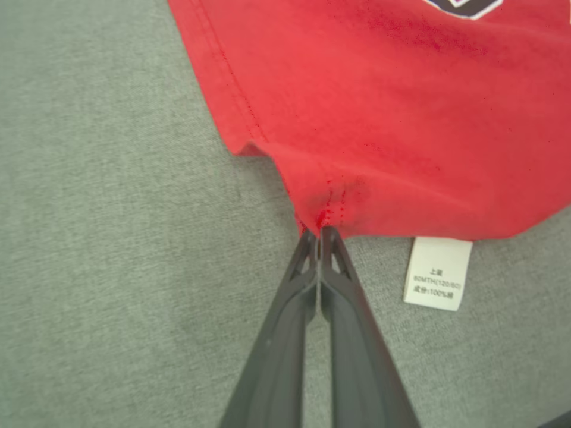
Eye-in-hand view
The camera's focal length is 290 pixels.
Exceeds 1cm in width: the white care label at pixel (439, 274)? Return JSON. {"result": true}
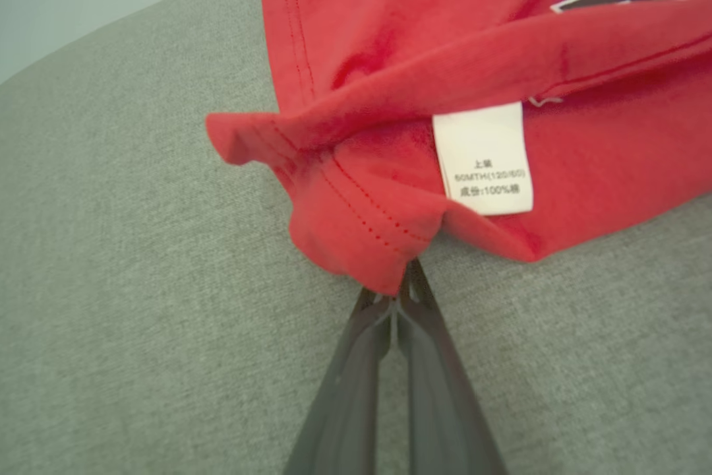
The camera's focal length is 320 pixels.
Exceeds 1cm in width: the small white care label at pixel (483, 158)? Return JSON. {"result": true}
